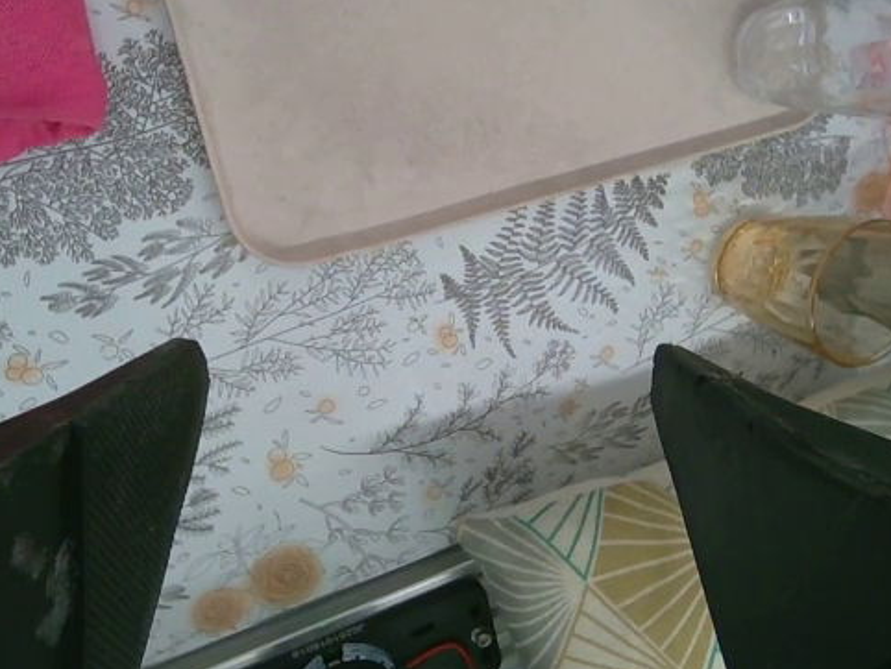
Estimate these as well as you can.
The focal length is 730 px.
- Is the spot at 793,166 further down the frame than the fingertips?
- no
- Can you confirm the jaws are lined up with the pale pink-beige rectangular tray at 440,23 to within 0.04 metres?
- no
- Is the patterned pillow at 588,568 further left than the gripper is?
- no
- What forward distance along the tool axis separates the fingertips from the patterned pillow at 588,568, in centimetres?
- 3.5 centimetres
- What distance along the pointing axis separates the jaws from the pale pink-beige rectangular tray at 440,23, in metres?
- 0.258 metres
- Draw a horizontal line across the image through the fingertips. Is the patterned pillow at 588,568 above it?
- no
